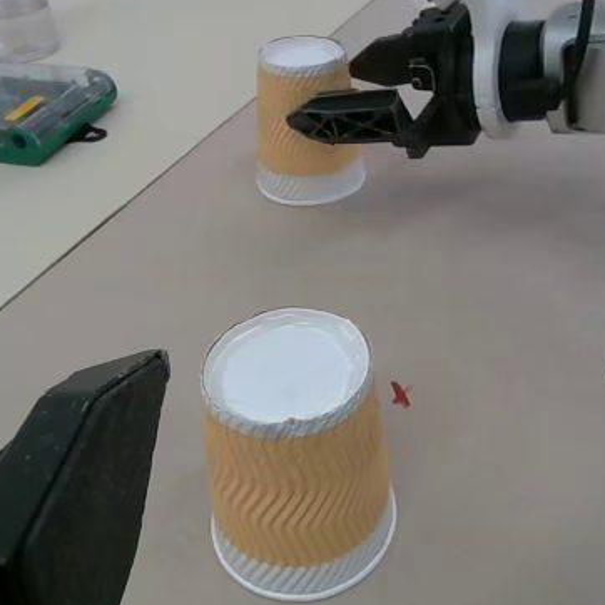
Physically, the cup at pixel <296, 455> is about 0.10m in length.
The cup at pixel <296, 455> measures 0.06m across.
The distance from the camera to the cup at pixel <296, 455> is 0.19m.
